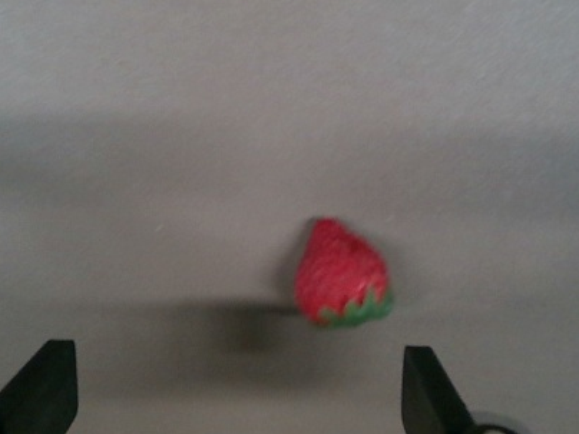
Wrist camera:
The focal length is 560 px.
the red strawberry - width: 2.9 cm.
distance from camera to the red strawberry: 17.6 cm.
